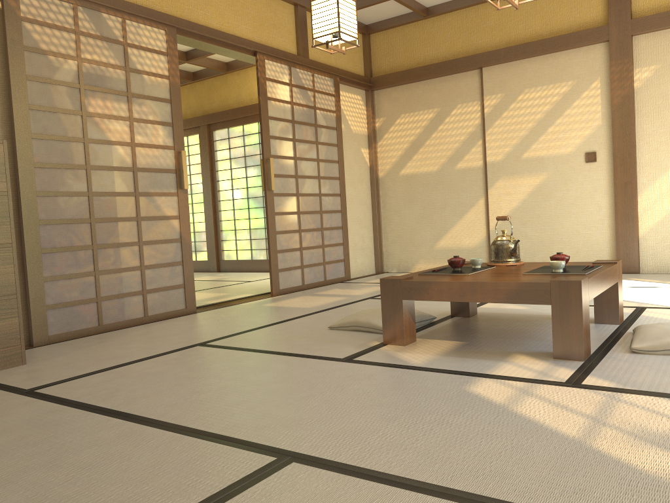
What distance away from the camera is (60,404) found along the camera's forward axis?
7.61ft

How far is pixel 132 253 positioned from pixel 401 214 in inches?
143

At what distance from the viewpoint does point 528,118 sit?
6036 mm

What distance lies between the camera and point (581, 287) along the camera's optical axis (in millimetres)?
2478

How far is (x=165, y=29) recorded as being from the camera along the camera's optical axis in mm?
4476

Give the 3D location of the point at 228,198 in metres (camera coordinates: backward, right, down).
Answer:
(-8.65, -1.60, -0.80)

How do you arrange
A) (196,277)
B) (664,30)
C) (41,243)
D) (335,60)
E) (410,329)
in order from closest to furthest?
(410,329) < (41,243) < (664,30) < (335,60) < (196,277)

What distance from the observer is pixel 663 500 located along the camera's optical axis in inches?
51.1

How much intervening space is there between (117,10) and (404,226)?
13.1 feet

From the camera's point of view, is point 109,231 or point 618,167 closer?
point 109,231

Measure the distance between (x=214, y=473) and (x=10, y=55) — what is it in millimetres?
3116

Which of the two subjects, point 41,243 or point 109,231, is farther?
point 109,231

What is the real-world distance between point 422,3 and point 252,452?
5.86 meters

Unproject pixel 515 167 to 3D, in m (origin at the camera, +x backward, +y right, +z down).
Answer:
(-6.16, 1.91, -0.89)

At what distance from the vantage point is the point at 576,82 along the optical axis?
18.9ft

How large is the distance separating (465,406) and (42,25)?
11.4ft

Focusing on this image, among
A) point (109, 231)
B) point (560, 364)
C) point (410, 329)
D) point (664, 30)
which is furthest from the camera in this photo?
point (664, 30)

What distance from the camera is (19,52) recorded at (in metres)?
3.57

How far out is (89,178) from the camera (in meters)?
3.94

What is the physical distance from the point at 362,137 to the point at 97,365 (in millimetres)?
4704

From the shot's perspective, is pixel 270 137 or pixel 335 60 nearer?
pixel 270 137

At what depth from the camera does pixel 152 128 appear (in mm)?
4372

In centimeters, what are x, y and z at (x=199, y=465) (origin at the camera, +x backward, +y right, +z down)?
(-164, -38, 60)
